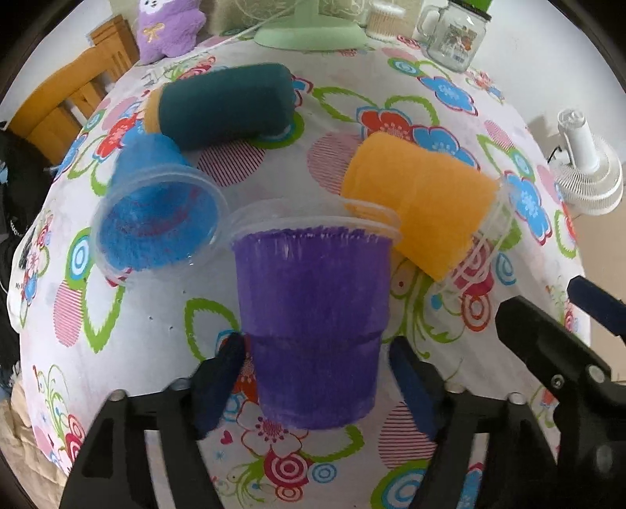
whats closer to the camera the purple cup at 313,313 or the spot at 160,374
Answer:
the purple cup at 313,313
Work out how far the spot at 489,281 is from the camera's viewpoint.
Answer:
roughly 14.6 centimeters
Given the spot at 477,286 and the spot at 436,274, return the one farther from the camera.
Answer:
the spot at 477,286
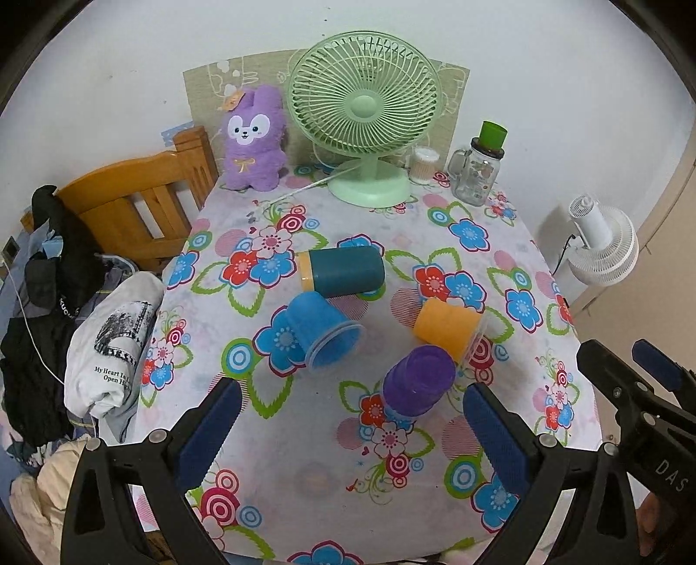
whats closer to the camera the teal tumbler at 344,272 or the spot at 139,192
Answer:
the teal tumbler at 344,272
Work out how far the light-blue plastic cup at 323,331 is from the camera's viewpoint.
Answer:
roughly 27.5 centimeters
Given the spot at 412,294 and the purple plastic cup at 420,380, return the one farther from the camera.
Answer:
the spot at 412,294
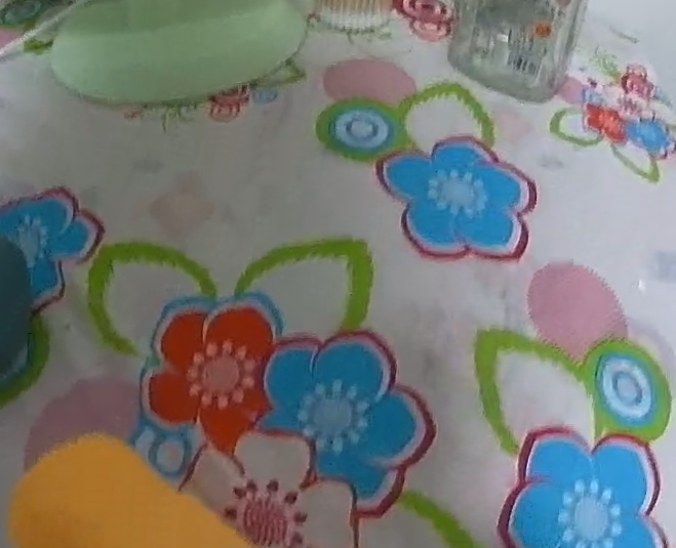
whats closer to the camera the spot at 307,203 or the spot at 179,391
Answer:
the spot at 179,391
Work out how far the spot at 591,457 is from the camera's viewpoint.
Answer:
roughly 24.7 centimeters
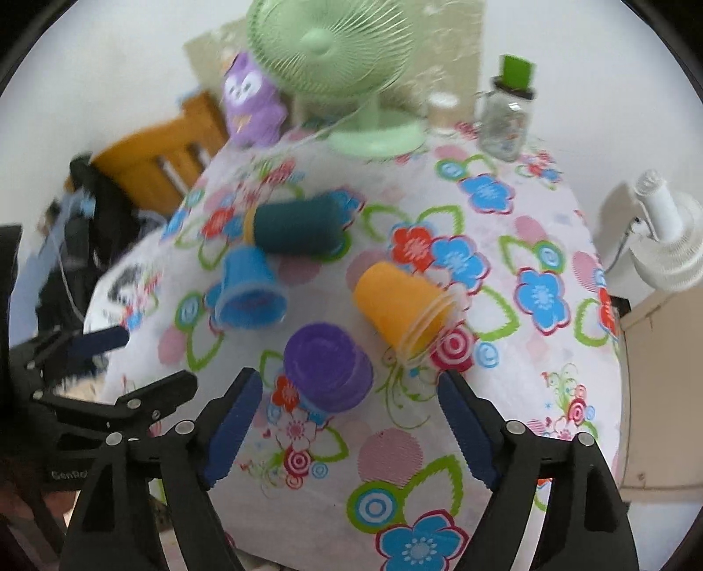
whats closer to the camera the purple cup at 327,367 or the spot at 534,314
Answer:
the purple cup at 327,367
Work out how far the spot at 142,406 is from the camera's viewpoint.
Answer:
roughly 9.2 centimeters
